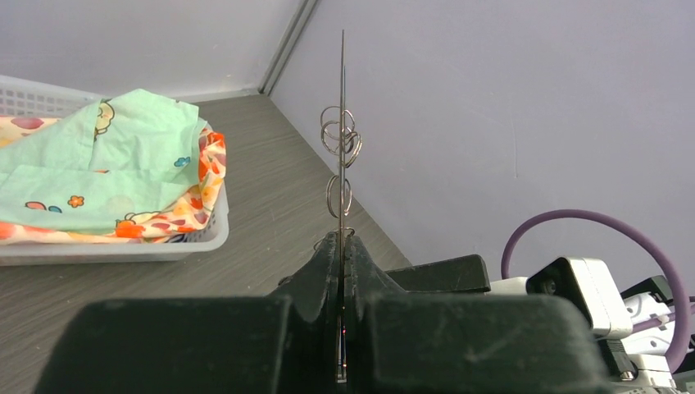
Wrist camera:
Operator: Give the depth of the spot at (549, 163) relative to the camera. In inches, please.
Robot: The camera is 25.3 in from the spot at (549, 163).
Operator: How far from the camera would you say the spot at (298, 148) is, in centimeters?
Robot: Depth: 87.4 cm.
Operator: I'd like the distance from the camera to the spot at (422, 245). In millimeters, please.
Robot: Estimated at 841 mm.
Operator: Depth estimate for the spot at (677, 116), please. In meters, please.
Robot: It's 0.526 m away.
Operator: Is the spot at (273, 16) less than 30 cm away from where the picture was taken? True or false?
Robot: false
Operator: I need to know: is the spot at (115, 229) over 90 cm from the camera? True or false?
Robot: false
